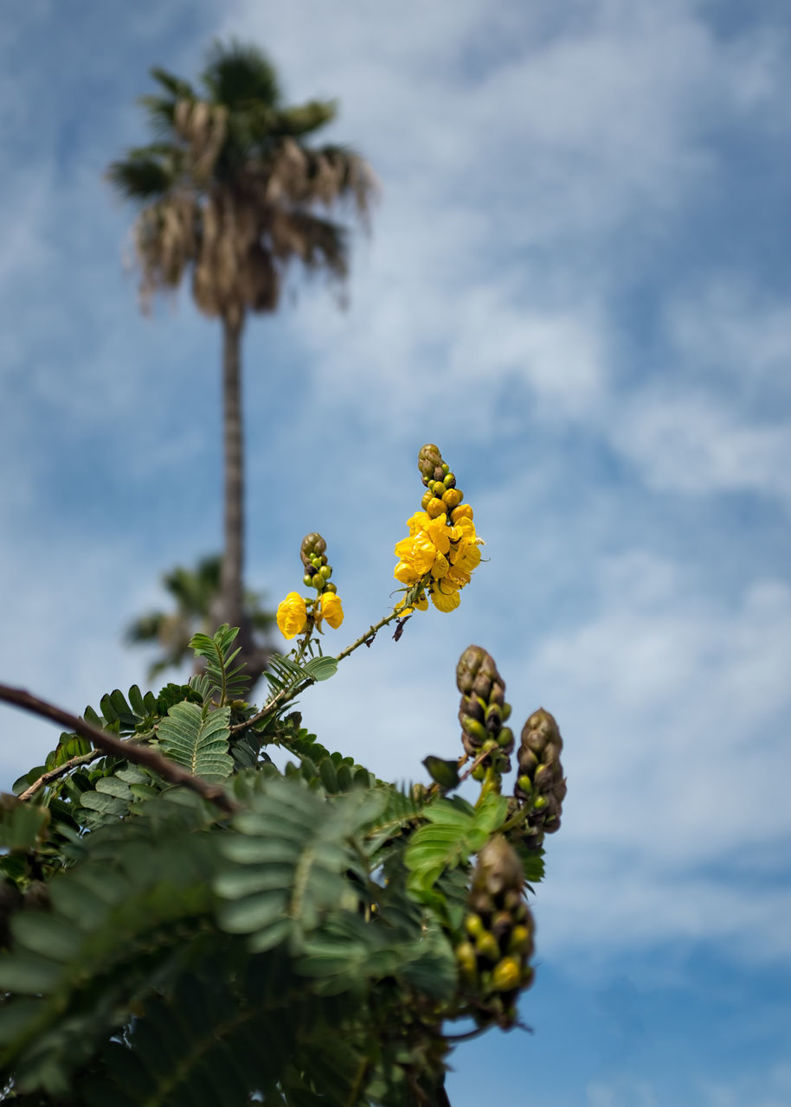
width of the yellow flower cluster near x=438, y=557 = 6.1 cm
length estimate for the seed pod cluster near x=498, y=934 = 9.5 cm
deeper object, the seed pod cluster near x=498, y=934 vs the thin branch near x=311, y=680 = the thin branch
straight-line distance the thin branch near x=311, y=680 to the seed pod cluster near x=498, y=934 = 39.2 cm
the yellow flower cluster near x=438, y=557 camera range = 117.3 cm
